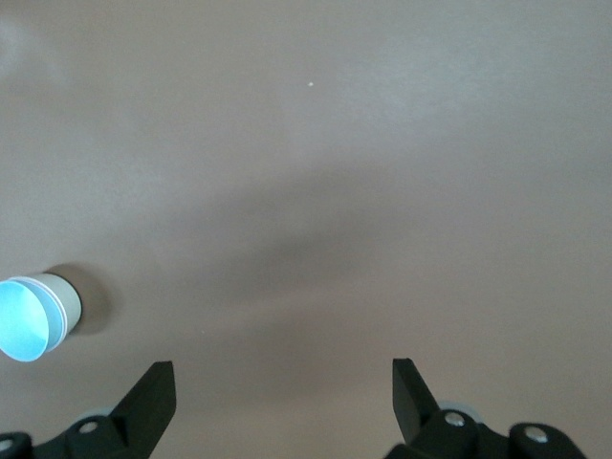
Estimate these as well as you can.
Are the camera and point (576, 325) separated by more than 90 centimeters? No
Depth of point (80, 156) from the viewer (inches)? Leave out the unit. 20.5
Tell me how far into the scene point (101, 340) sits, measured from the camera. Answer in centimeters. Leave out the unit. 59.8
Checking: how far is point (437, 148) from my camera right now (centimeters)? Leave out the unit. 44.5
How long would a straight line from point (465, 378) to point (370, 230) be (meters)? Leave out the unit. 0.252
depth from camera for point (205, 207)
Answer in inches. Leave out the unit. 20.2
